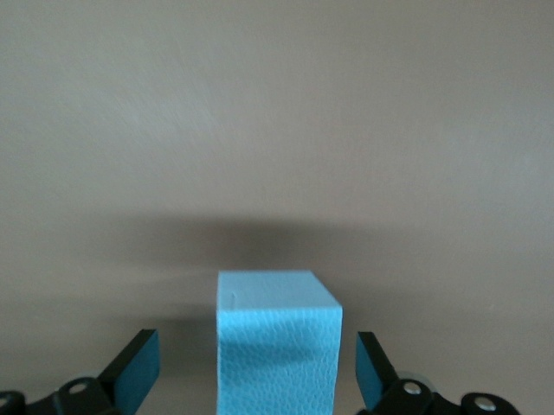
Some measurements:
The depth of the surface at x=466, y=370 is 24.0 centimeters.
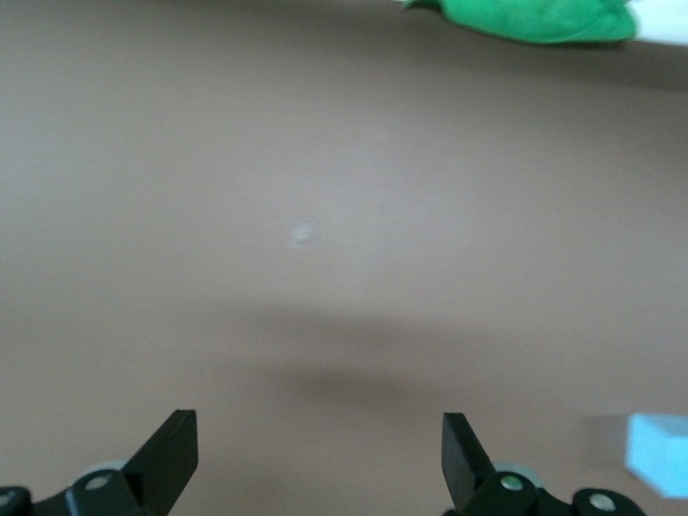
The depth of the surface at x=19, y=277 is 48.1 centimeters.
